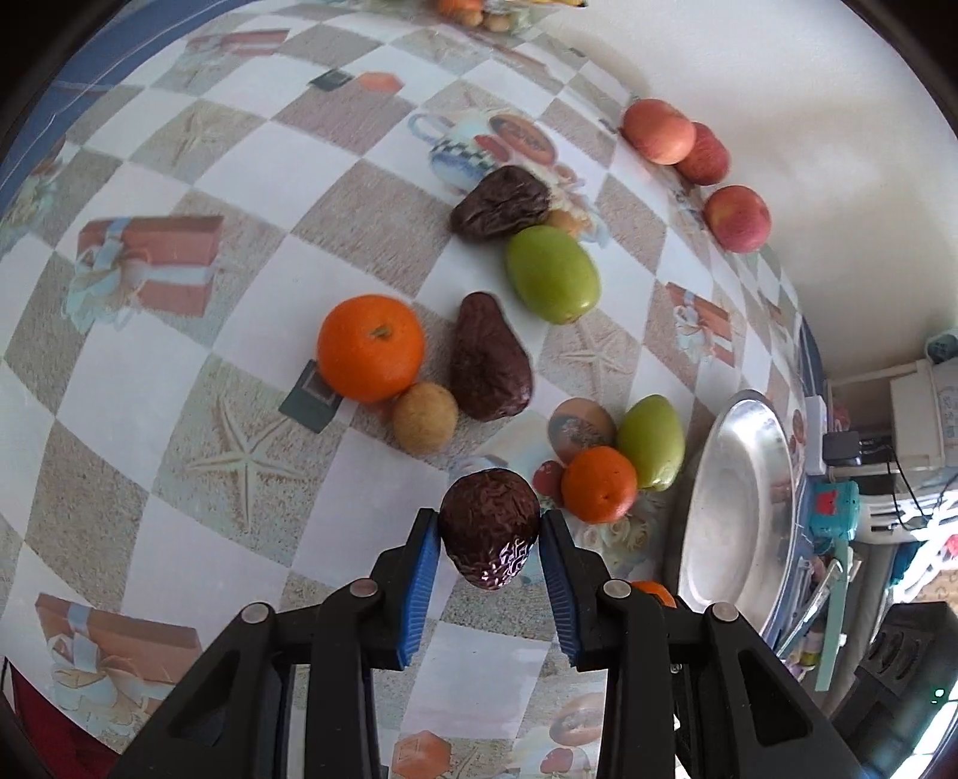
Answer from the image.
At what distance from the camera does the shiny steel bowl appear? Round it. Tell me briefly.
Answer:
About 26 centimetres.
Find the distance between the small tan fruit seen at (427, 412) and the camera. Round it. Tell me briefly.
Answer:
Looks like 13 centimetres.
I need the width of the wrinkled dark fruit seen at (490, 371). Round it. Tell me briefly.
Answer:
Around 3 centimetres across.
